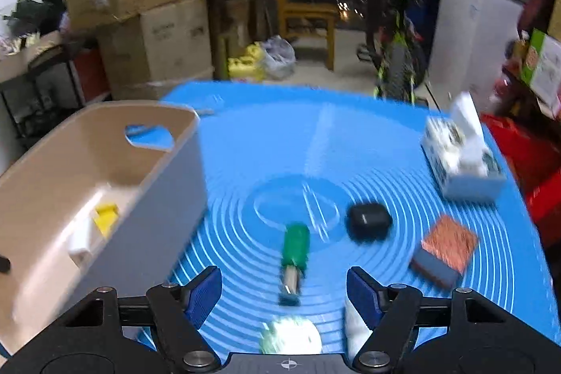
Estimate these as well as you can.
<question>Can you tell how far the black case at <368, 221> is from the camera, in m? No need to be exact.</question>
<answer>roughly 0.30 metres</answer>
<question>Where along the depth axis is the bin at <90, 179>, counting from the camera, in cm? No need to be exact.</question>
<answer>roughly 34 centimetres</answer>
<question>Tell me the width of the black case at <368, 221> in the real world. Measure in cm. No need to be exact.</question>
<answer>roughly 5 centimetres</answer>
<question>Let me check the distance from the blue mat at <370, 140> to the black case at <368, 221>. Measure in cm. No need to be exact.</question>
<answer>roughly 20 centimetres</answer>
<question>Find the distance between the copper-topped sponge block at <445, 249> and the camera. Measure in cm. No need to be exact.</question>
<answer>roughly 26 centimetres</answer>
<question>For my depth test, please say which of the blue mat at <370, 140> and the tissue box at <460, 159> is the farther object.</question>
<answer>the blue mat</answer>
